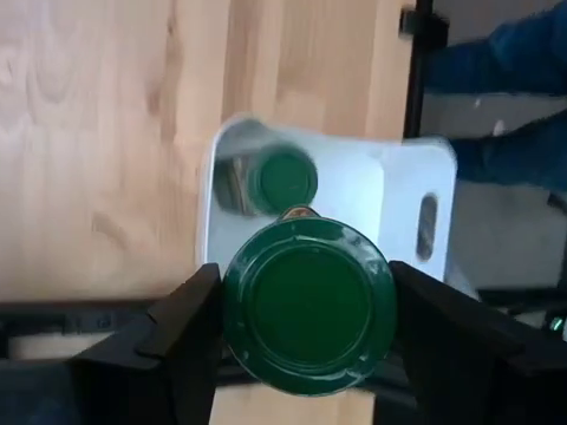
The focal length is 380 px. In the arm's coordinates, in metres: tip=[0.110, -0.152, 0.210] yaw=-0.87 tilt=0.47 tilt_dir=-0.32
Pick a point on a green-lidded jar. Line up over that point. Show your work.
Green-lidded jar: at (307, 305)
Spot straight below the gripper: (299, 283)
Error right in the image ~ -0.008 m (measured in the arm's xy plane; from this camera angle, the point appears right of the landing spot)
Error up in the image ~ 0.000 m
Image right, in the arm's axes = (cos(yaw), sin(yaw)) = (cos(-0.87), sin(-0.87)) = (0.645, -0.764)
Image up, in the arm's axes = (-sin(yaw), cos(yaw)) = (0.764, 0.645)
Move = error right * image right + error up * image up = -0.008 * (0.645, -0.764) + 0.000 * (0.764, 0.645) = (-0.005, 0.006) m
Target = tip + move = (0.110, -0.152) + (-0.005, 0.006) = (0.105, -0.146) m
Length of the move = sqrt((-0.005)**2 + 0.006**2) = 0.008 m
Lined up to begin with (within 0.02 m)? 0.008 < 0.02, so yes
